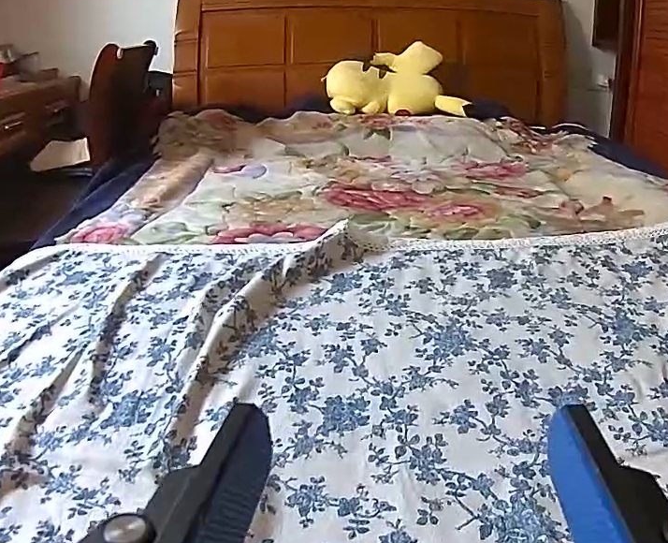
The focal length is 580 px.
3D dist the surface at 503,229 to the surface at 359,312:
41.1 centimeters
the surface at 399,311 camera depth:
73.7 centimeters
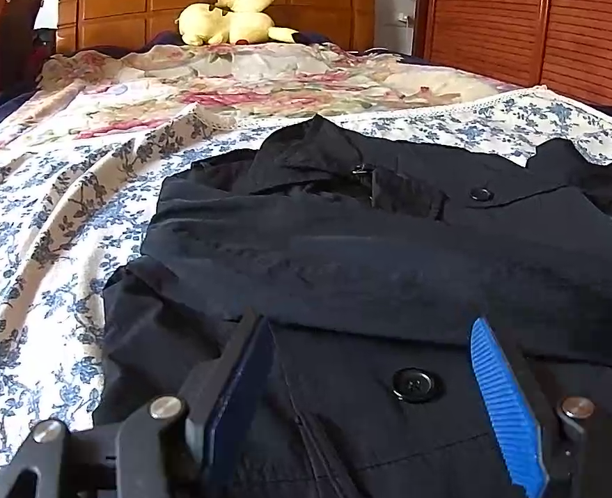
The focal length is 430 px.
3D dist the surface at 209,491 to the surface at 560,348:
21.9 centimeters
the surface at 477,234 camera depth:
31.6 centimeters
